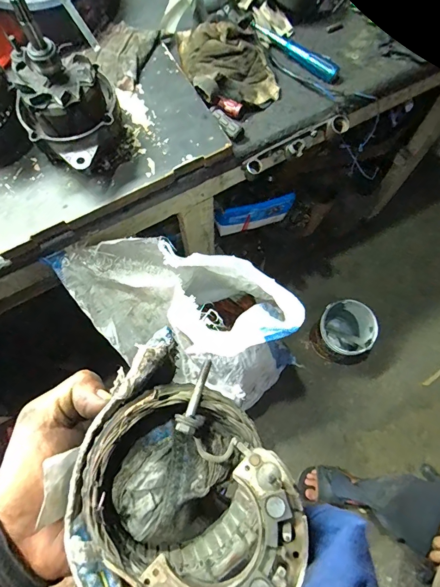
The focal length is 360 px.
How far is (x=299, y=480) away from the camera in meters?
1.174

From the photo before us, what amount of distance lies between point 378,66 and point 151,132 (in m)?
0.417

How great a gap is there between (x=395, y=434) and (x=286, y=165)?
1.030 meters

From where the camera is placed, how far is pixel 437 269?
1518mm

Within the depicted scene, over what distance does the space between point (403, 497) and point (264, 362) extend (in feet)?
1.384

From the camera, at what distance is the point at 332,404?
1.262 meters

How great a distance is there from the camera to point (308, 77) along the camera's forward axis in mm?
647

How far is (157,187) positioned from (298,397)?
0.998 m

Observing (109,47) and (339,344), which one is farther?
(339,344)

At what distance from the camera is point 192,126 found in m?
0.584

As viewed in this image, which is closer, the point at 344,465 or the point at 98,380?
the point at 98,380

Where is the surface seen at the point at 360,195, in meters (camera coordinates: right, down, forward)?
(0.466, -0.324, 1.203)

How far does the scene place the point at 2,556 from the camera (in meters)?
0.204

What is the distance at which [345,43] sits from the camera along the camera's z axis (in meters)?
0.669

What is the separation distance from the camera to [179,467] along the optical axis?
0.752 feet

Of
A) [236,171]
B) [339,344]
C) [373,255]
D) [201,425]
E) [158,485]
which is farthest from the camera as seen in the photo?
[373,255]

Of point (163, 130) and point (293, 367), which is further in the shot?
point (293, 367)

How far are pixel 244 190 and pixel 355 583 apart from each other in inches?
34.46

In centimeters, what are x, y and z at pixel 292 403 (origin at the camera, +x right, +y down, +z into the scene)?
(26.3, 39.7, 131.3)

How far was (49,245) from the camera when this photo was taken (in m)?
0.557

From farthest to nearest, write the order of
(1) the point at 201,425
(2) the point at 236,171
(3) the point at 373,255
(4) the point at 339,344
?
1. (3) the point at 373,255
2. (4) the point at 339,344
3. (2) the point at 236,171
4. (1) the point at 201,425

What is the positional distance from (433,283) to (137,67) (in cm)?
137.7

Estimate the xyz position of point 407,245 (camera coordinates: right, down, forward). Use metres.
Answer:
(0.801, -0.206, 1.549)
